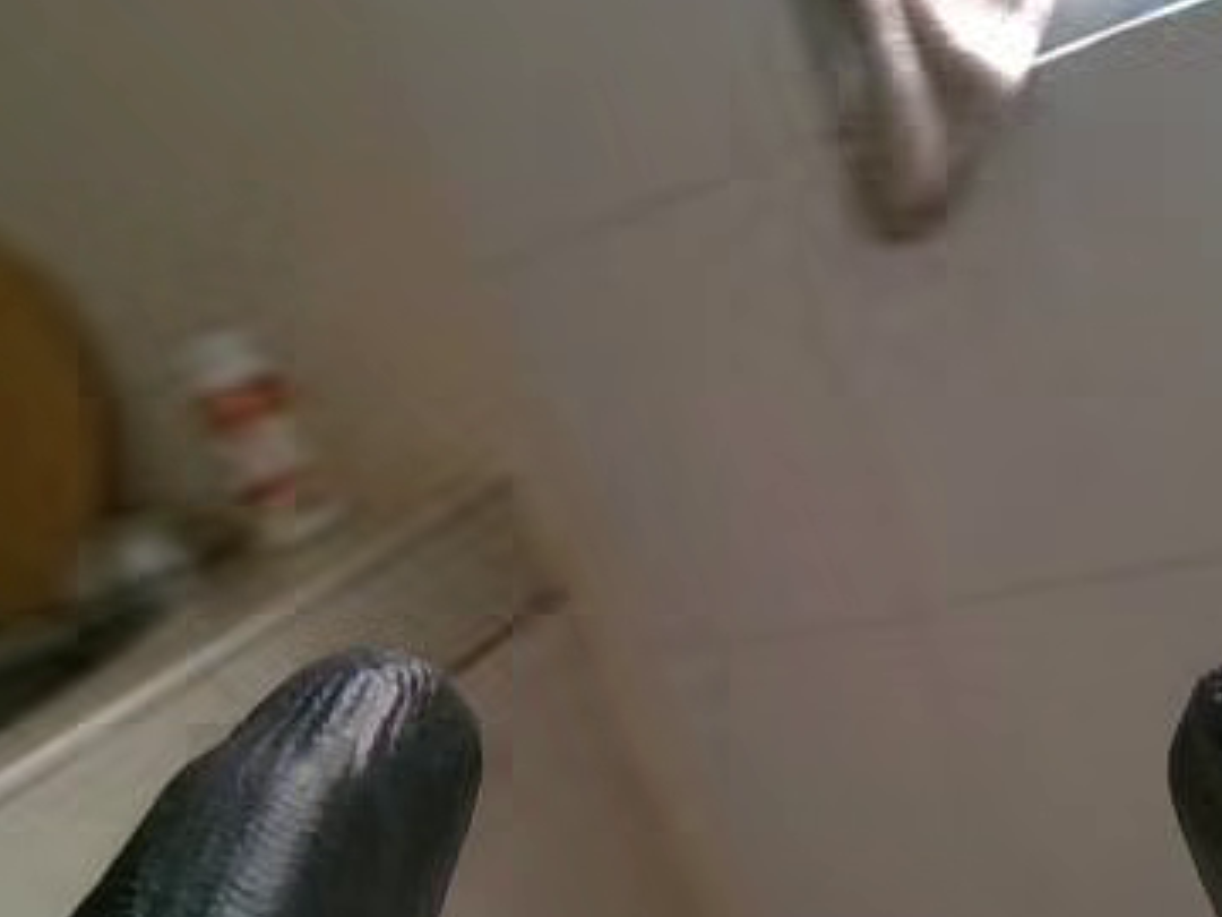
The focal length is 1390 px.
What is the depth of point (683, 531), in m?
0.806
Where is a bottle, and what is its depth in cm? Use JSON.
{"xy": [242, 399], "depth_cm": 81.7}
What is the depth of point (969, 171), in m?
0.617
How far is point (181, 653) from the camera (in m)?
0.644
